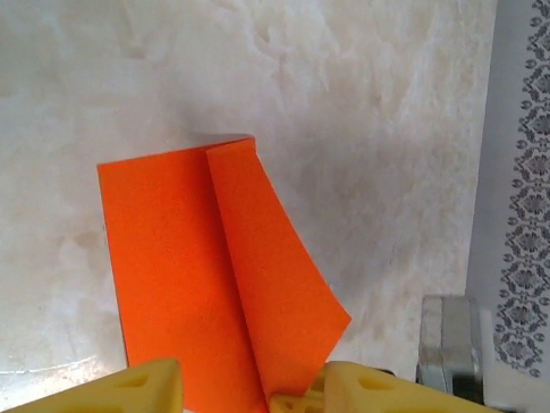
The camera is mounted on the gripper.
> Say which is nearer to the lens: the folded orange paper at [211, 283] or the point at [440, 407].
the point at [440, 407]
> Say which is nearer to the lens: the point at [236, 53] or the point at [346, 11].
the point at [236, 53]
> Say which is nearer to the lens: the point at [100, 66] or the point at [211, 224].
the point at [100, 66]
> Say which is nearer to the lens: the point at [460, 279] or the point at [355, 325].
the point at [355, 325]
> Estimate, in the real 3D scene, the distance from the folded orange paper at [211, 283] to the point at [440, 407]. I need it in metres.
0.165 m
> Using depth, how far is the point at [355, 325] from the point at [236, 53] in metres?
0.252 m
